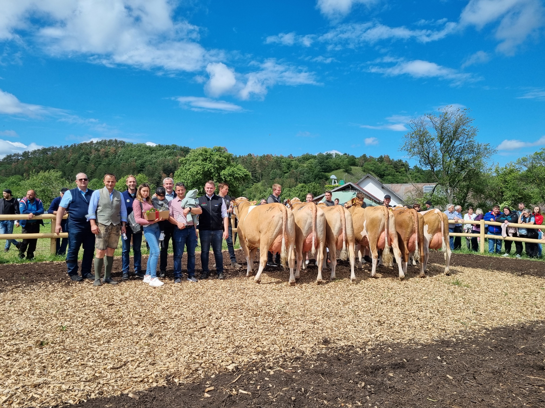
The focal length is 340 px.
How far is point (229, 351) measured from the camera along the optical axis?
4270mm

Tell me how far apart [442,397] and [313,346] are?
1607mm

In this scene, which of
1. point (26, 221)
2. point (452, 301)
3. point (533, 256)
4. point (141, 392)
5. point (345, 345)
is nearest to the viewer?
point (141, 392)

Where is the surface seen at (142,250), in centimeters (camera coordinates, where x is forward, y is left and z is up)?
(1221, 463, -164)

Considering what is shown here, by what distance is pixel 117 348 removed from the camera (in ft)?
14.1

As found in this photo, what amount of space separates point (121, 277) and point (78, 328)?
113 inches

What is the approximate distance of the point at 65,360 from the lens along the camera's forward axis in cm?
395

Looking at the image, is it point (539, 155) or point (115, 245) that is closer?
point (115, 245)

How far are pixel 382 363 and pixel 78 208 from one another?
6301 mm

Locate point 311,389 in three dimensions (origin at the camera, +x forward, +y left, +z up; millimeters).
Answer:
(3500, -402, -1896)

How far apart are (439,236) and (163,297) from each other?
6.78 metres

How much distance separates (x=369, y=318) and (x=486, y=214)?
33.8 ft

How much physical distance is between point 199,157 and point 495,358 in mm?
54087

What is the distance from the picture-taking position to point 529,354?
174 inches

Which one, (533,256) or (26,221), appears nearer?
(26,221)

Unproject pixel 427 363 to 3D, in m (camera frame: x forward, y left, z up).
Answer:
(4.09, -1.85, -1.91)

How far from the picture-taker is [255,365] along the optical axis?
3979mm

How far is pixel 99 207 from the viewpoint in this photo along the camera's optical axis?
6754 millimetres

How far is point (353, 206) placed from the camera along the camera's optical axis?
969 centimetres

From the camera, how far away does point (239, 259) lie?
10.8 meters

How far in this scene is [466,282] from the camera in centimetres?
816

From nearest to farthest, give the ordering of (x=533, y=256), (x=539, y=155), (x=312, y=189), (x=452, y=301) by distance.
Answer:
(x=452, y=301) → (x=533, y=256) → (x=539, y=155) → (x=312, y=189)
